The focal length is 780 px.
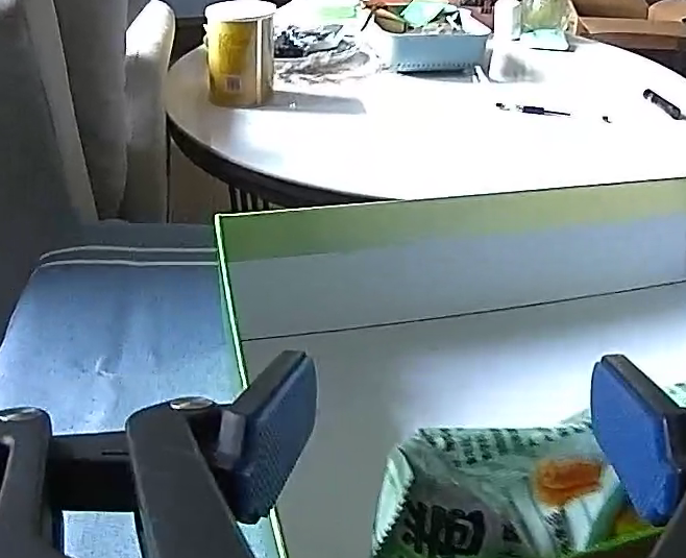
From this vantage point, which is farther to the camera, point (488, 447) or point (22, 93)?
point (22, 93)

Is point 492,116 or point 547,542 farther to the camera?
point 492,116

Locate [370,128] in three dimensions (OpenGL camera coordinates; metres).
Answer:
(0.029, 0.164, -0.850)

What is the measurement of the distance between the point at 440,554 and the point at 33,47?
0.342m

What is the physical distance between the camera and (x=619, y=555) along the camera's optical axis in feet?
0.548

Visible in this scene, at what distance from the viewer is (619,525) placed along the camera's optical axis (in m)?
0.171

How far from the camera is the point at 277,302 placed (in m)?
0.334

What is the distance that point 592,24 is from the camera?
2.049 m

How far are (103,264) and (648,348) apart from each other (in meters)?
0.282

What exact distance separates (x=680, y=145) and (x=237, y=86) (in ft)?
1.698

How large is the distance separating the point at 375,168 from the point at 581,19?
5.235ft

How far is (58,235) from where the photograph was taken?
1.695 feet

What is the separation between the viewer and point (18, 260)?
1.715 ft

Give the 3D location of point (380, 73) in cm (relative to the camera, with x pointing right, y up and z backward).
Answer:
(4.6, 26.9, -100.7)

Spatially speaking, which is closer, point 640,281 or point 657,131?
point 640,281

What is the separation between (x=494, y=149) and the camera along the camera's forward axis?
800 mm

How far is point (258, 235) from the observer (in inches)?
12.65

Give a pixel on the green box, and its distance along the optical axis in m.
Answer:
(449,215), 0.337 m

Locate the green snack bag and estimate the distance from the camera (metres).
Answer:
(512, 507), 0.167 metres
